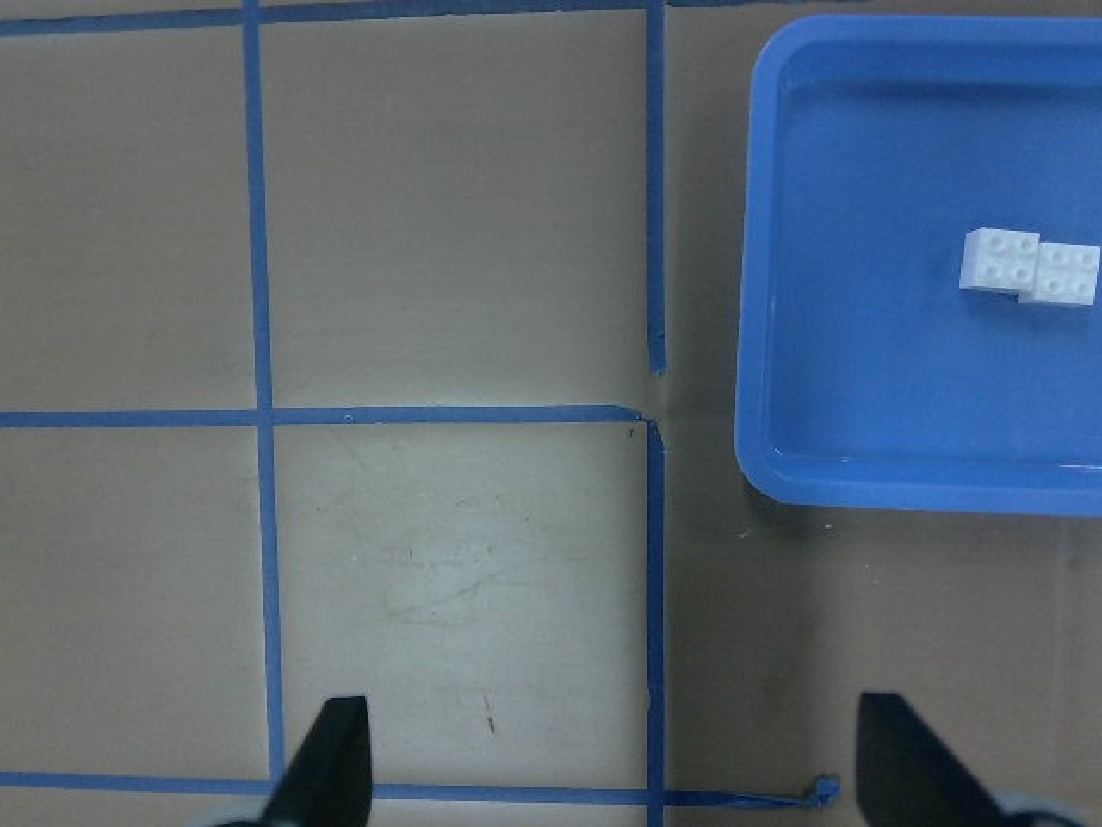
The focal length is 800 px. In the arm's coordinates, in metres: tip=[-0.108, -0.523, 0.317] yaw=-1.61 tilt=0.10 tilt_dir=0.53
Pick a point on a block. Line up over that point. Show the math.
Block: pixel (1001, 257)
Going straight down, the gripper lands at: (610, 495)
Offset right in the image ≈ 0.218 m
Offset up in the image ≈ 0.132 m
Image right, in the arm's axes = (cos(yaw), sin(yaw)) = (cos(-1.61), sin(-1.61)) = (-0.039, -0.999)
Image up, in the arm's axes = (-sin(yaw), cos(yaw)) = (0.999, -0.039)
Move = offset right × image right + offset up × image up = 0.218 × (-0.039, -0.999) + 0.132 × (0.999, -0.039) = (0.123, -0.223) m
New position = tip + move = (-0.108, -0.523) + (0.123, -0.223) = (0.015, -0.746) m
Distance to move = √(0.123² + (-0.223)²) = 0.255 m
Lined up to begin with (within 0.02 m)? 0.255 ≥ 0.02, so no
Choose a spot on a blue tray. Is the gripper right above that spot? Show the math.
Blue tray: pixel (897, 388)
Going straight down, the gripper lands at: (610, 495)
Offset right in the image ≈ 0.170 m
Offset up in the image ≈ 0.061 m
Image right, in the arm's axes = (cos(yaw), sin(yaw)) = (cos(-1.61), sin(-1.61)) = (-0.039, -0.999)
Image up, in the arm's axes = (-sin(yaw), cos(yaw)) = (0.999, -0.039)
Move = offset right × image right + offset up × image up = 0.170 × (-0.039, -0.999) + 0.061 × (0.999, -0.039) = (0.054, -0.172) m
New position = tip + move = (-0.108, -0.523) + (0.054, -0.172) = (-0.054, -0.695) m
Distance to move = √(0.054² + (-0.172)²) = 0.180 m
Lined up (within 0.02 m)? 0.180 ≥ 0.02, so no
